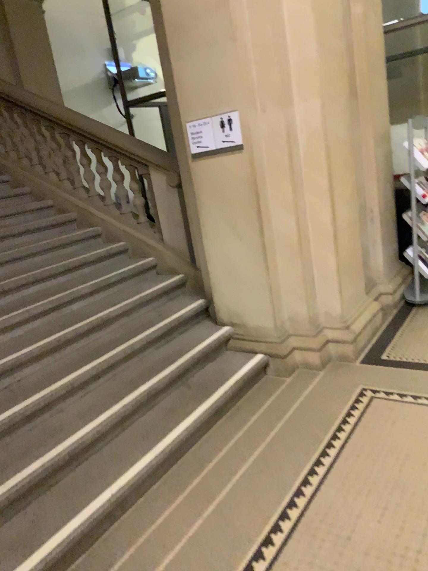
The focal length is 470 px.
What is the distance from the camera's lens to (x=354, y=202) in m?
3.80

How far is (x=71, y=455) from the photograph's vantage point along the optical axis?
7.92 feet

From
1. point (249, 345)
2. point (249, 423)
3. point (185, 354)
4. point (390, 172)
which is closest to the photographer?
point (249, 423)

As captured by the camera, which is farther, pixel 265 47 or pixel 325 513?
pixel 265 47

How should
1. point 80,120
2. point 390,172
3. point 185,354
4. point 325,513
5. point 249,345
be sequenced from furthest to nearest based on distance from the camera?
point 80,120 → point 390,172 → point 249,345 → point 185,354 → point 325,513

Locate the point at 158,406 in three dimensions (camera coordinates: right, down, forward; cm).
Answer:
(-33, 76, 286)

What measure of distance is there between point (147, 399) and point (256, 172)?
1.64 m

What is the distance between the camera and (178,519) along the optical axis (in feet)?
7.07

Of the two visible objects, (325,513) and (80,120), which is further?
(80,120)

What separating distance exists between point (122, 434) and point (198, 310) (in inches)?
55.3

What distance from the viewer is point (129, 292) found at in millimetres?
3768

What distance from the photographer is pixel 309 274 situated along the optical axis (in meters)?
3.39

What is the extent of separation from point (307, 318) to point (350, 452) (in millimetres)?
1221

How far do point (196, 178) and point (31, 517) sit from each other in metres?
2.32

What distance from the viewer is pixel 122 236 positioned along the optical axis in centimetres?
443

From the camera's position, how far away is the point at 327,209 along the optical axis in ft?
10.7

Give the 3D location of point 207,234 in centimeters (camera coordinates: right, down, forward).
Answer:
(-4, -33, 348)

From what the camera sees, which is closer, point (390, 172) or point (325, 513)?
point (325, 513)

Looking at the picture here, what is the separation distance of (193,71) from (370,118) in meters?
1.76

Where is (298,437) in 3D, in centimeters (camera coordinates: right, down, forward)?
(47, 87, 261)

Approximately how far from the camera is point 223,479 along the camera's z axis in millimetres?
2371

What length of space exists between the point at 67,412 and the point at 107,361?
51 cm

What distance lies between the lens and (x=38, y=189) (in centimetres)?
486
